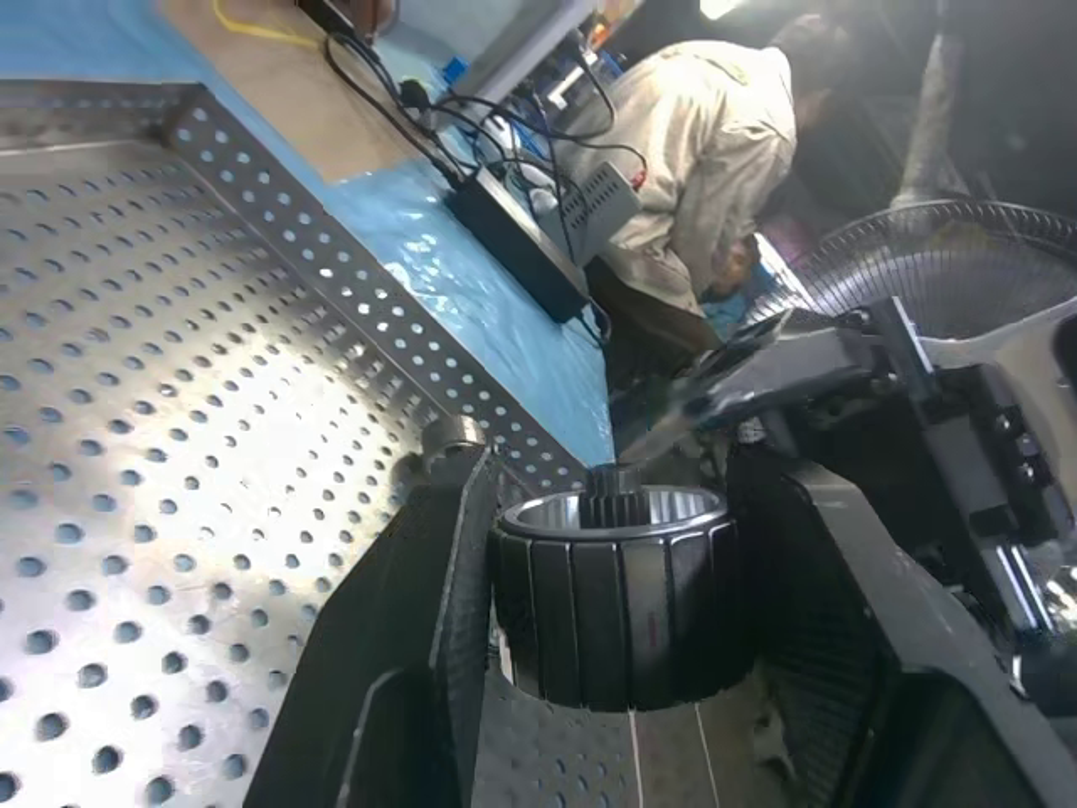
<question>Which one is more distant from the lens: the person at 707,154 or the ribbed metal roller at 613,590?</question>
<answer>person</answer>
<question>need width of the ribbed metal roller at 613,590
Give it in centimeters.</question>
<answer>3</answer>
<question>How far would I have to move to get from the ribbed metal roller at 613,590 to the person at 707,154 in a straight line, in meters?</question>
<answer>1.37</answer>
